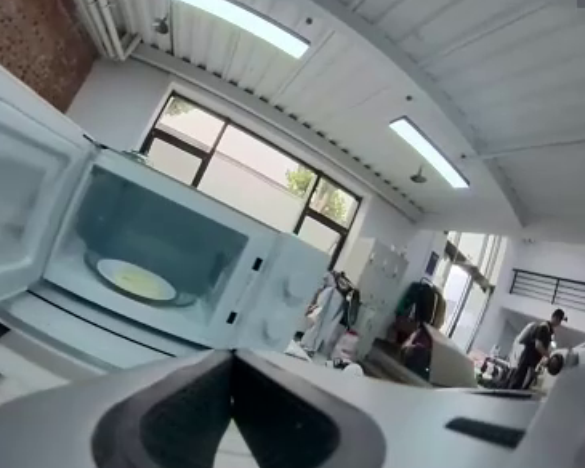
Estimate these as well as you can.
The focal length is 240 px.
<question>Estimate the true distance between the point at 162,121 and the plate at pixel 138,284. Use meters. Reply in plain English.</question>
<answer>2.90 m</answer>
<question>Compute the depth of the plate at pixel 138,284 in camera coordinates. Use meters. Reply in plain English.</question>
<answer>The plate at pixel 138,284 sits about 0.36 m away.</answer>
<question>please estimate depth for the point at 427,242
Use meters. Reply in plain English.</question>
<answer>4.37 m from the camera.</answer>
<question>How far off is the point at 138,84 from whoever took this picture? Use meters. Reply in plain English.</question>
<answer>Approximately 2.19 m.</answer>
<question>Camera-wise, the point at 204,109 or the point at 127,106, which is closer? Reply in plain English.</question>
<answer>It's the point at 127,106.</answer>
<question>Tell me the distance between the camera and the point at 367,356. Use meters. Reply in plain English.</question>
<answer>Depth: 3.65 m.</answer>
